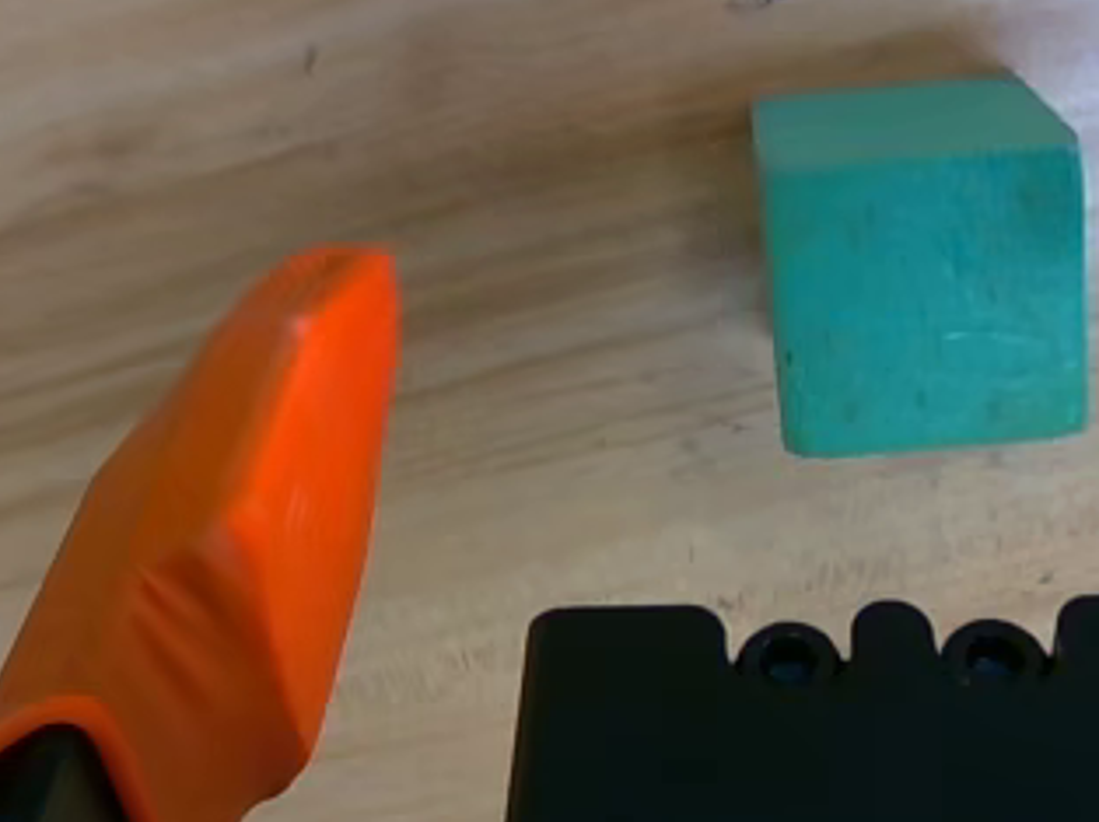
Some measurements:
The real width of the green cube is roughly 39 millimetres.
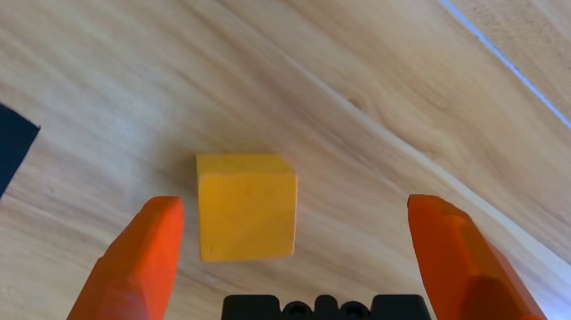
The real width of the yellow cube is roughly 40 millimetres.
